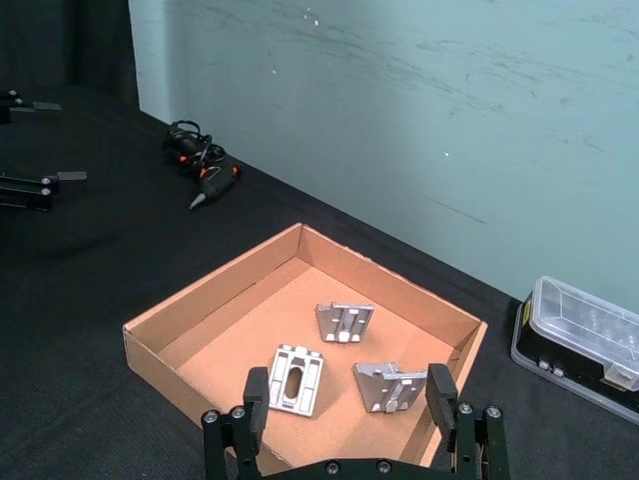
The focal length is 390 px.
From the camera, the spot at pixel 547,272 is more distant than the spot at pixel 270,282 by 11.6 inches.
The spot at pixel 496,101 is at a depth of 24.3 inches.
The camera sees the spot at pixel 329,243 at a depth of 15.4 inches.
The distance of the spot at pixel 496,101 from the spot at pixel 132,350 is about 24.2 inches.
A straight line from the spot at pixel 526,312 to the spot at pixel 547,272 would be 13.8 inches long.
